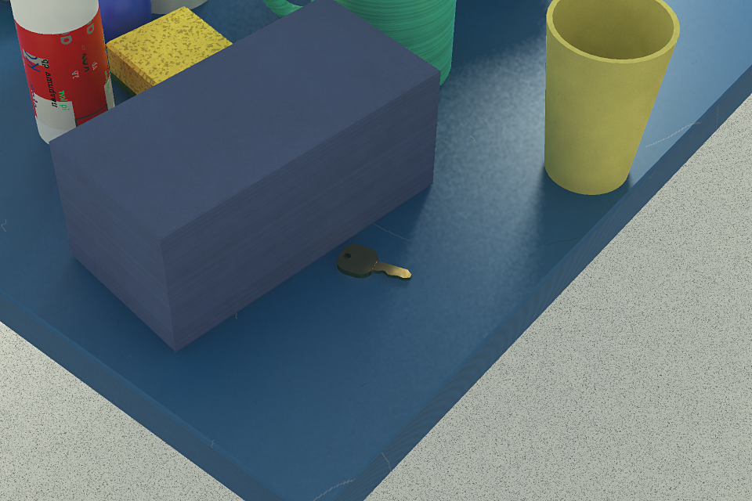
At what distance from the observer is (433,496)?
1.588 metres

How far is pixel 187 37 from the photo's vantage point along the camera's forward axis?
781 millimetres

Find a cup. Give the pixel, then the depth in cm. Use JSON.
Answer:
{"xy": [601, 89], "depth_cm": 67.5}

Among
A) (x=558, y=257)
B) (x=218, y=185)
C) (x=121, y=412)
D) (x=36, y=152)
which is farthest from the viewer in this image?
(x=121, y=412)

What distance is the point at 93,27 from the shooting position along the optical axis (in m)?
0.709

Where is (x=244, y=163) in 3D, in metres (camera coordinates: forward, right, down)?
(0.632, -0.062, -0.041)

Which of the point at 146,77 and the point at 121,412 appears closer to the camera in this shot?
the point at 146,77

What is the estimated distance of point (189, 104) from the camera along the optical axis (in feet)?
2.166

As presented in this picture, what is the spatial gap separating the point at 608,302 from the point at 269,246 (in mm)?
1201

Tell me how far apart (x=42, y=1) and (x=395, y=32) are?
19.3 centimetres

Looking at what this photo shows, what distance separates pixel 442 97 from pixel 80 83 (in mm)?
211

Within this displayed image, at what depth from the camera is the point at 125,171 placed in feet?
2.055

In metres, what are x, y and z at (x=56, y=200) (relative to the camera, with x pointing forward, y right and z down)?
(0.727, -0.173, -0.027)

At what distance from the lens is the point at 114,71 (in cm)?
78.6

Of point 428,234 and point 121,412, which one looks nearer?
point 428,234

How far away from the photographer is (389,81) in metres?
0.675

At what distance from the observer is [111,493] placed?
1.582 metres

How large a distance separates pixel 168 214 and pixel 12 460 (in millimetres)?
1094
